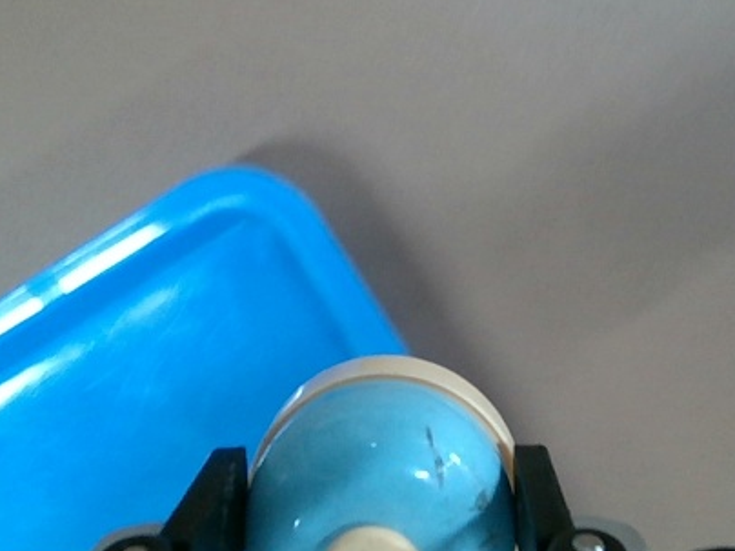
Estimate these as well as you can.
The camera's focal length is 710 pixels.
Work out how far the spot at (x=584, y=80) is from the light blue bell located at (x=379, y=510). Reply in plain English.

Best guess: 19.6 centimeters.

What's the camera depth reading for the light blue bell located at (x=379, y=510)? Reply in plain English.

Its depth is about 13.4 centimeters.

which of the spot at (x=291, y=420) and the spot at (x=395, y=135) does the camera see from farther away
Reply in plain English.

I'd go with the spot at (x=395, y=135).

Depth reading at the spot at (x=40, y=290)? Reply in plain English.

Maybe 27.4 centimeters.

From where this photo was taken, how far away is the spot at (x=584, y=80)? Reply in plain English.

Maybe 26.5 centimeters.

